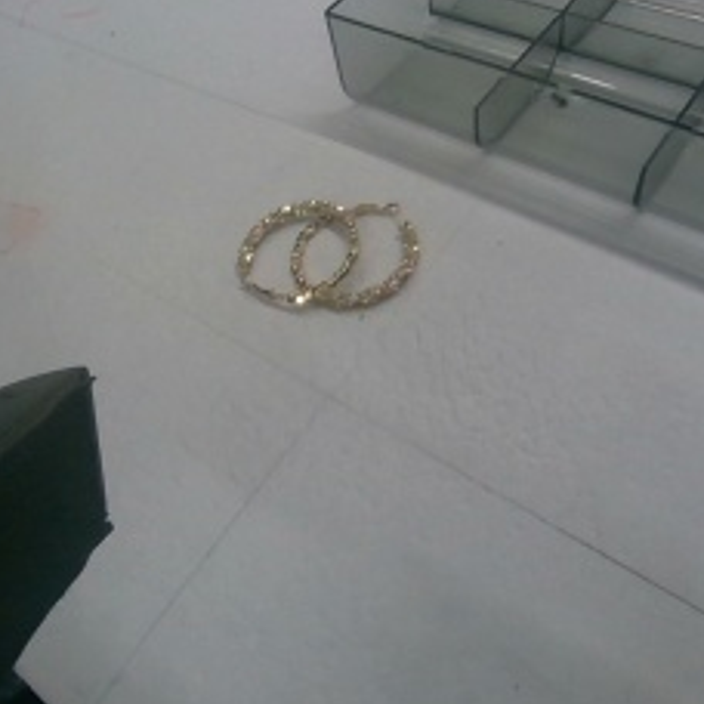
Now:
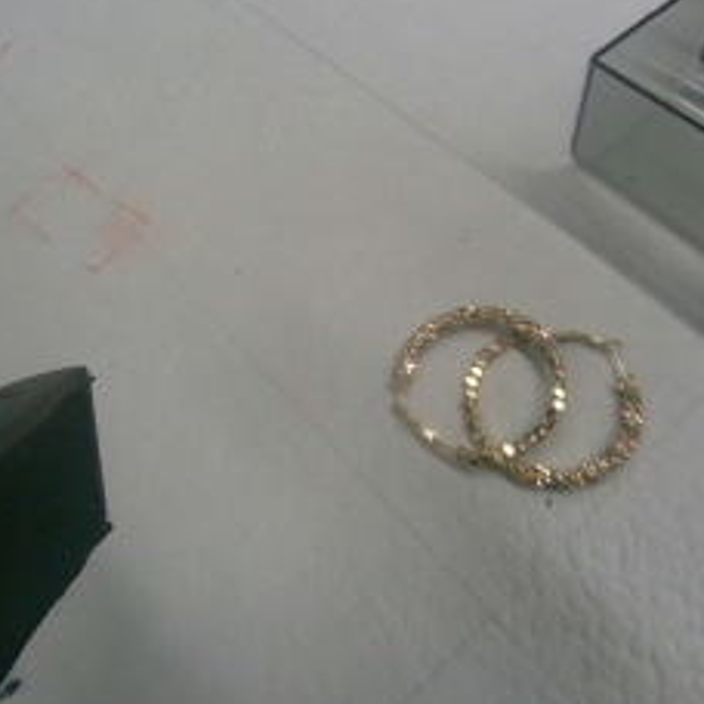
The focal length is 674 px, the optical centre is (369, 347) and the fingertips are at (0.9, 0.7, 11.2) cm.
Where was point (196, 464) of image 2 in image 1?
[101, 358]
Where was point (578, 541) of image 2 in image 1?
[386, 336]
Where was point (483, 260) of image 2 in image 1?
[294, 177]
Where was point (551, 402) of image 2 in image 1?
[353, 253]
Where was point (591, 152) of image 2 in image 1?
[363, 89]
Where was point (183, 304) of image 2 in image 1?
[76, 258]
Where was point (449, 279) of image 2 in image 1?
[272, 195]
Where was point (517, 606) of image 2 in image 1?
[347, 387]
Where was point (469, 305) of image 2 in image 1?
[286, 206]
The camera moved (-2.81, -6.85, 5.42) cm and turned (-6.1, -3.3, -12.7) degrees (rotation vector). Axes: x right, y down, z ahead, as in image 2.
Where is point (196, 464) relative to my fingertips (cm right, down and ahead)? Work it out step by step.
Same point in image 1: (101, 358)
Lens distortion: small
Corrected for the turn = (101, 358) rotated by (6.1, 3.3, 12.7) degrees = (155, 233)
Parallax in y = 233 − 464 = -231 px
Pixels from centre = 233 − 347 = -114 px
Depth = (focal length × move down − pixels from centre × move ahead) / parallax = (674 × (-6.85) − (-114) × 5.42) / (-231) = (-4616.9 − (-617.88)) / (-231) = -3999.02 / (-231) = 17.3 cm
Right of the camera = (x − centre x) × depth / focal length = (196 − 369) × 17.3 / 674 = -4.4 cm
Down from the camera = (y − centre y) × depth / focal length = (464 − 347) × 17.3 / 674 = 3.0 cm
Offset = (right, down, depth) − fingertips = (-4.4, 3.0, 17.3) − (0.9, 0.7, 11.2) = (-5.3, 2.3, 6.1) cm
Is that point where the fingertips would close? no
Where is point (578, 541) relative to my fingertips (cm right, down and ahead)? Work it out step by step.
Same point in image 1: (386, 336)
Lens distortion: small
Corrected for the turn = (386, 336) rotated by (6.1, 3.3, 12.7) degrees = (435, 273)
Parallax in y = 273 − 541 = -268 px
Pixels from centre = 273 − 347 = -74 px
Depth = (focal length × move down − pixels from centre × move ahead) / parallax = (674 × (-6.85) − (-74) × 5.42) / (-268) = (-4616.9 − (-401.08)) / (-268) = -4215.82 / (-268) = 15.7 cm
Right of the camera = (x − centre x) × depth / focal length = (578 − 369) × 15.7 / 674 = 4.9 cm
Down from the camera = (y − centre y) × depth / focal length = (541 − 347) × 15.7 / 674 = 4.5 cm
Offset = (right, down, depth) − fingertips = (4.9, 4.5, 15.7) − (0.9, 0.7, 11.2) = (4.0, 3.8, 4.5) cm
Is that point where the fingertips would close? no
